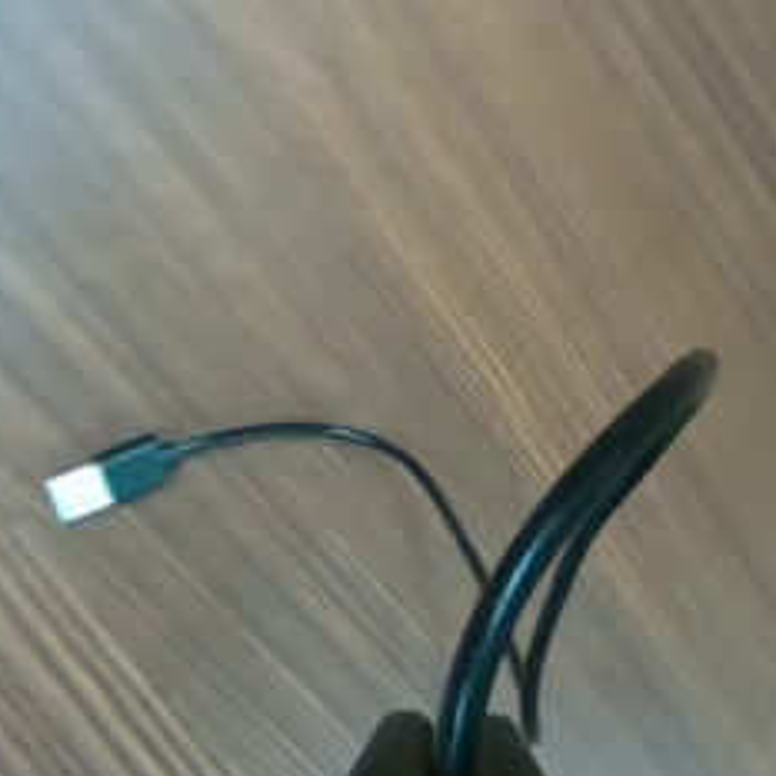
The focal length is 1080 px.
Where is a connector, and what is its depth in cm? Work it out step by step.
Pixel: (128, 471)
Opposite edges: (53, 508), (172, 448)
Size in the image = sqrt((172 - 53)^2 + (508 - 448)^2) = 133 px
Actual size ≈ 3.3 cm
Depth = focal length * actual size / size in the image = 1080 * 3.3 / 133 = 26.8 cm
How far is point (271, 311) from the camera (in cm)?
29.8
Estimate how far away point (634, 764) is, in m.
0.358
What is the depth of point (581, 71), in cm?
33.9
